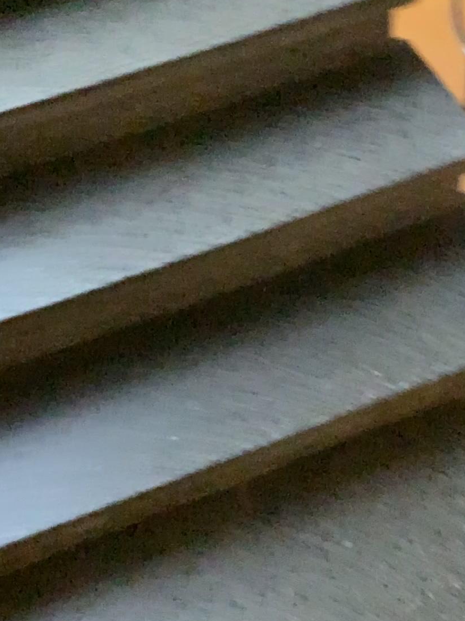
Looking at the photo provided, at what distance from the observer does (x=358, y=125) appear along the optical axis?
1643 millimetres

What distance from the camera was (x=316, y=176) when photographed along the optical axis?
158 cm

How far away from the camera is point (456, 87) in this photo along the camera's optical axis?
5.50ft

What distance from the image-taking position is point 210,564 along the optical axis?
1.46 m

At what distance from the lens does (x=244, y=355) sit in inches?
60.9

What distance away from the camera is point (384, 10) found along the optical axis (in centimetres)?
163

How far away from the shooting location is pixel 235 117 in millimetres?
1705

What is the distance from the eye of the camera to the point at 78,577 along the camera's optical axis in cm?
148

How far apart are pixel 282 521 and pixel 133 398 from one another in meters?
0.32

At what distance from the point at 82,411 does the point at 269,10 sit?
30.5 inches

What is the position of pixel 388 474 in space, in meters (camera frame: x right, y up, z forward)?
(0.26, -0.28, 1.52)

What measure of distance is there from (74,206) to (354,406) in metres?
0.60

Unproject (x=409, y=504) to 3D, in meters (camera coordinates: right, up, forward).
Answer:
(0.29, -0.32, 1.48)

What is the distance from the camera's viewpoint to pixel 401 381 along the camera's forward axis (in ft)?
4.84

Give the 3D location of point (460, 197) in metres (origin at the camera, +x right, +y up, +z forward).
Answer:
(0.41, 0.20, 1.65)
